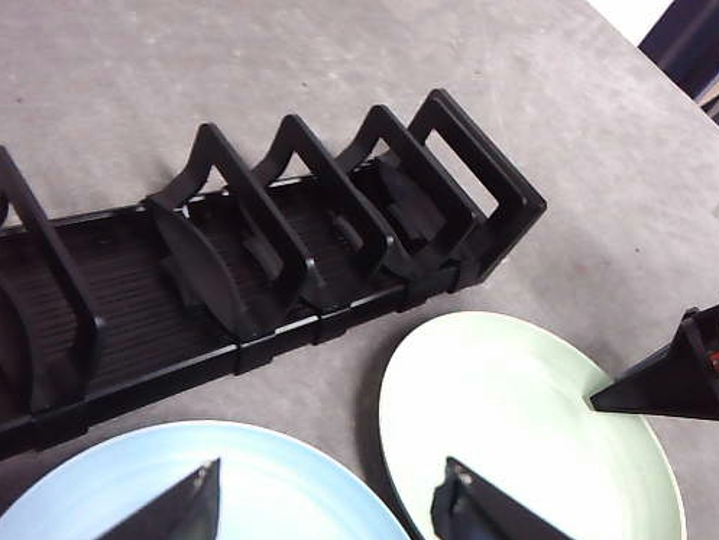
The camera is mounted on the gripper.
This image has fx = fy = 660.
Measure the gap from the fingertips to the pale green plate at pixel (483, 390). I need it in m. Just the number.
Answer:
0.302
Measure the gap from the fingertips to the long black plate rack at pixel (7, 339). I need it in m. Just the number.
Answer:
0.224
